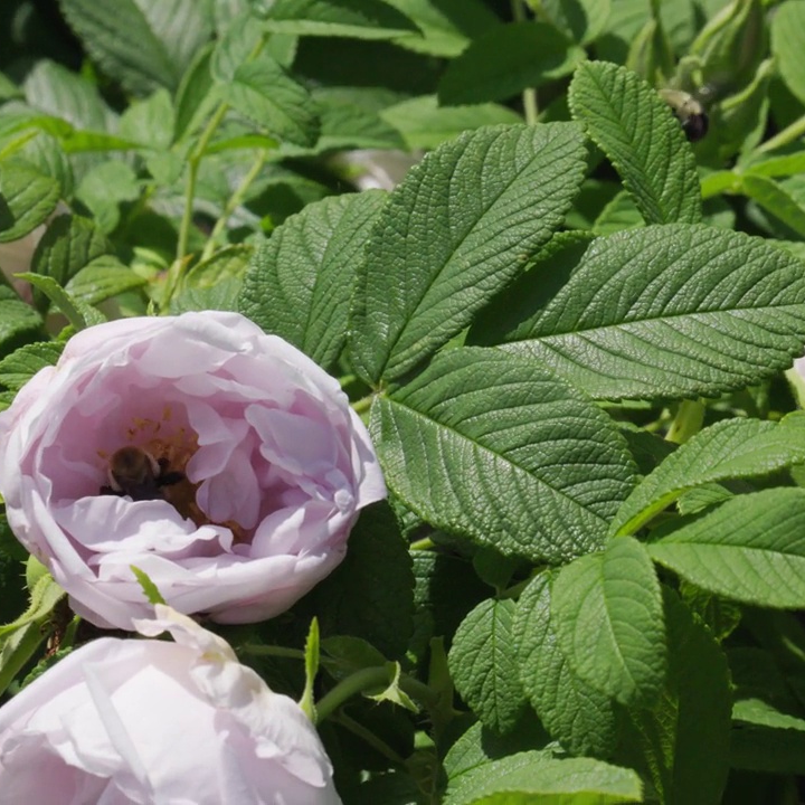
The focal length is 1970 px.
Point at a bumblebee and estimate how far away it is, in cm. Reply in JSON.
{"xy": [138, 474], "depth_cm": 30.3}
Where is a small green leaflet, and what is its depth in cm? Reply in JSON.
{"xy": [669, 314], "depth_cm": 31.4}
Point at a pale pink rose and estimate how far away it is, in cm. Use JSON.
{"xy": [206, 475], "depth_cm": 29.8}
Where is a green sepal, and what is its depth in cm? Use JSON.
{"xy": [8, 653], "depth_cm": 29.0}
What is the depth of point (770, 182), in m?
0.395
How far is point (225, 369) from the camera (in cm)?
29.3
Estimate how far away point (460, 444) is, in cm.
30.5
